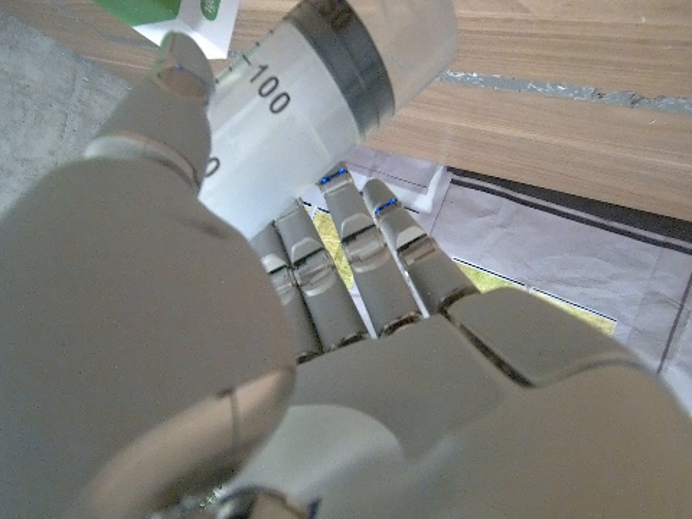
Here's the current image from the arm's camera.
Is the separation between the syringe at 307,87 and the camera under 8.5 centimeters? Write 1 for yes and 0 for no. 0
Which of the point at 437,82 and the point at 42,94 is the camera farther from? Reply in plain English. The point at 42,94 is more distant.
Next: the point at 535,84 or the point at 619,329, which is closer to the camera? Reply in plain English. The point at 535,84 is the nearer one.
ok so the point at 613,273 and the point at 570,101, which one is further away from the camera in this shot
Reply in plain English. The point at 613,273 is further.
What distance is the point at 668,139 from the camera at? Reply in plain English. The depth is 27.6 centimeters.
